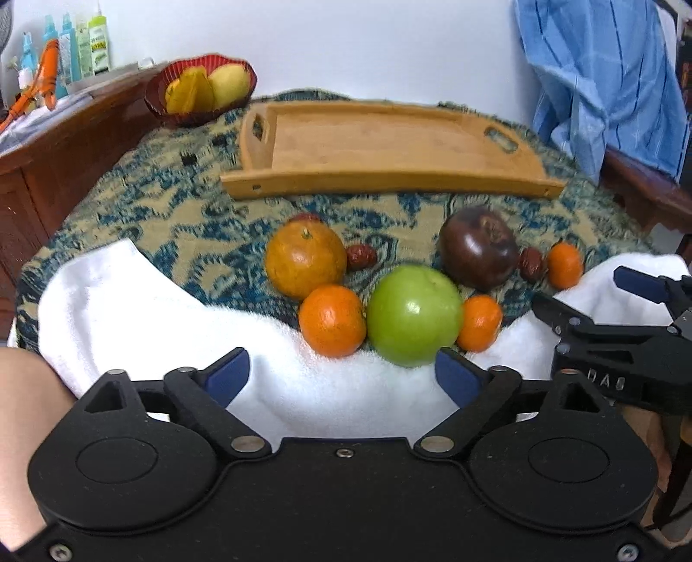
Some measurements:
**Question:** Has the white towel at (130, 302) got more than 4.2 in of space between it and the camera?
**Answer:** Yes

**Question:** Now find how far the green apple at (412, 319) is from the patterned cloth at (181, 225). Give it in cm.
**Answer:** 21.6 cm

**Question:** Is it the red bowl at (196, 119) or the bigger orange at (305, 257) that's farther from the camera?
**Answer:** The red bowl

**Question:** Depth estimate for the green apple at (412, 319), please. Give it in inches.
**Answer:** 6.7 in

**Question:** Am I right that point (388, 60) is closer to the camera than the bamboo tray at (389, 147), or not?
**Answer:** No

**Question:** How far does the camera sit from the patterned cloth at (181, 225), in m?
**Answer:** 0.263 m

